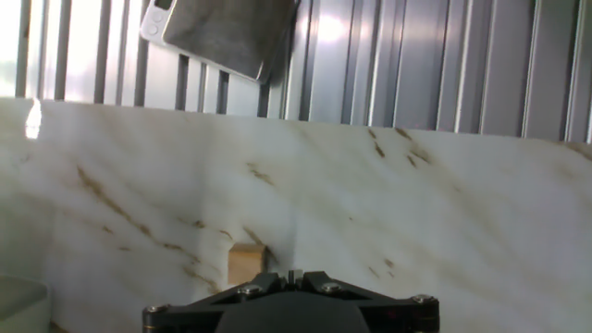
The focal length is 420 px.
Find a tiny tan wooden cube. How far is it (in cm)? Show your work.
Pixel: (247, 260)
Endpoints: (228, 264), (265, 264)
Span in pixels = 265 - 228 = 37 px
Real span ≈ 3.3 cm
Depth = focal length × real span / span in pixels = 420 × 3.3 / 37 = 37.5 cm
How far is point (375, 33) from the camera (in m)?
0.394
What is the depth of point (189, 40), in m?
0.387
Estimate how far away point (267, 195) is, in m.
0.401
